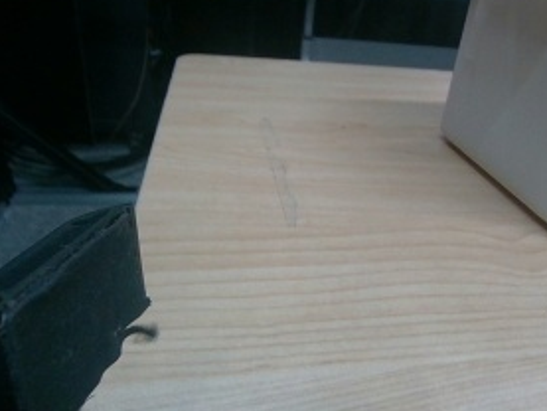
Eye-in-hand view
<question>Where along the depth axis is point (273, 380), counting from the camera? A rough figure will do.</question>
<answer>15 cm</answer>
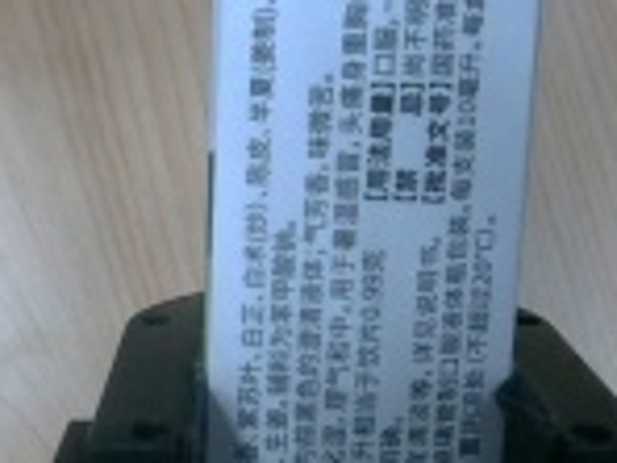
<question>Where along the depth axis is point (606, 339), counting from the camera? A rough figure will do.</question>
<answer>29 cm</answer>
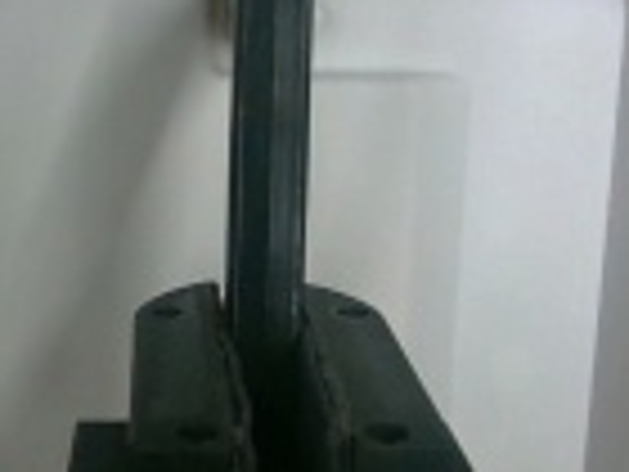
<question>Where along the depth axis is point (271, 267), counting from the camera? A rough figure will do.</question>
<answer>10 cm</answer>
